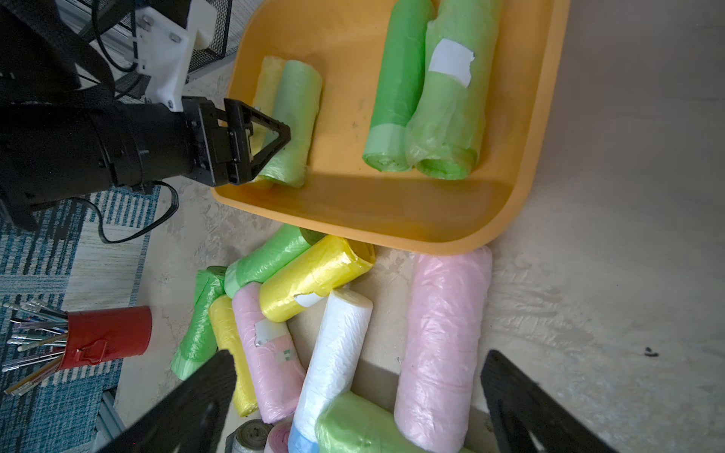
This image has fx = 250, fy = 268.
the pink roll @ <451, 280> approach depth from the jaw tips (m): 0.081
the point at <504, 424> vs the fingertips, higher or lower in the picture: lower
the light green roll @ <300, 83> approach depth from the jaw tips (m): 0.280
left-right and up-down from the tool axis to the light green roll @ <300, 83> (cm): 7.2 to the left; 9.3 up
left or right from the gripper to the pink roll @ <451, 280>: right
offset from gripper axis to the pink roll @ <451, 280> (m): 0.064 to the right; 0.024 down
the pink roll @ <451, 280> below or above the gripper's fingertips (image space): above
